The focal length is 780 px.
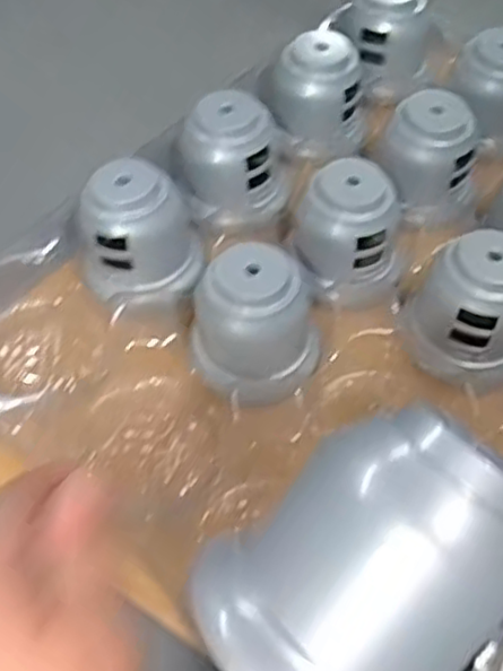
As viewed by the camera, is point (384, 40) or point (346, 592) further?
point (384, 40)

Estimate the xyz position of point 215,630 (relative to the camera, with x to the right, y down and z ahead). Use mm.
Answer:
(-10, 79, 209)

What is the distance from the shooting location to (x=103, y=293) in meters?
0.562

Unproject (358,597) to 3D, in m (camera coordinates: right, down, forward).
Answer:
(0.028, 0.068, 0.202)

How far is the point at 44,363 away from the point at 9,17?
0.462m

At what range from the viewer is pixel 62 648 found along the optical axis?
205 millimetres

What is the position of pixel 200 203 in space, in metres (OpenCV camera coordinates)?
(-0.040, -0.105, 0.615)

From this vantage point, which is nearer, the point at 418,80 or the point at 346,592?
the point at 346,592

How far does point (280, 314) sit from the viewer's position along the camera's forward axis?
0.484 m

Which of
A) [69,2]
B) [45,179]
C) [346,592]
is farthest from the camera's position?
[69,2]

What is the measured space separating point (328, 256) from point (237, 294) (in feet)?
0.361

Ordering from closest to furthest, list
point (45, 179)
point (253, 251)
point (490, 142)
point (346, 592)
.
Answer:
1. point (346, 592)
2. point (253, 251)
3. point (490, 142)
4. point (45, 179)

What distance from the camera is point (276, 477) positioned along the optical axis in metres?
0.497

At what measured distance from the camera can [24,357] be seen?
530 mm

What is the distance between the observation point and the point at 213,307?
0.482 metres

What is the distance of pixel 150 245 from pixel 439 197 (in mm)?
231

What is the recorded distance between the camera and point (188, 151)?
58.6 centimetres

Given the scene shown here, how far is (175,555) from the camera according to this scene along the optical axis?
0.458 m

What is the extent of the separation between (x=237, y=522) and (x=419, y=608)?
0.276 meters

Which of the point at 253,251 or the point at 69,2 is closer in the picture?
the point at 253,251

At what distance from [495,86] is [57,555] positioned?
0.554 metres

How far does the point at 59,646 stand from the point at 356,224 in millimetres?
381

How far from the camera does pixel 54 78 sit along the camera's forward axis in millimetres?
804
